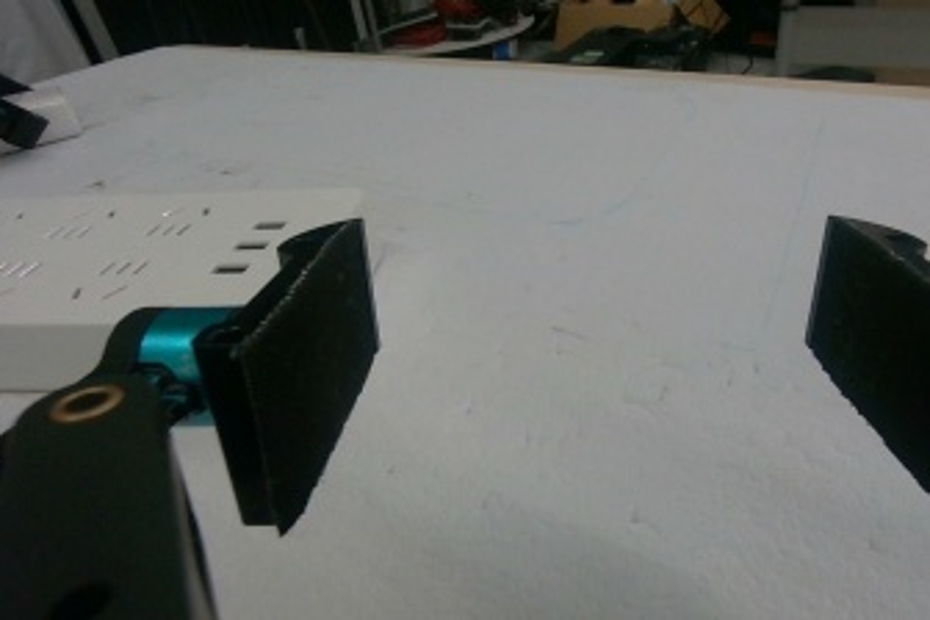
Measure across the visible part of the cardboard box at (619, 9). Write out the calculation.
True size ≈ 43.3 cm
Endpoints: (558, 23), (663, 0)
Apparent size = √((663 - 558)² + (23 - 0)²) = 107 px
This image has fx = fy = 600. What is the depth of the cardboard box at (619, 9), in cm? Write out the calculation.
Distance = focal length · true size / apparent size = 600 · 43.3 / 107 = 242.8 cm
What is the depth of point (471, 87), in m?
0.426
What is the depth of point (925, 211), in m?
0.244
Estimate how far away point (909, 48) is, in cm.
153.3
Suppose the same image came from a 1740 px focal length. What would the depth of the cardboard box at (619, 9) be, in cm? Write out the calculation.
Distance = focal length · true size / apparent size = 1740 · 43.3 / 107 = 704.1 cm
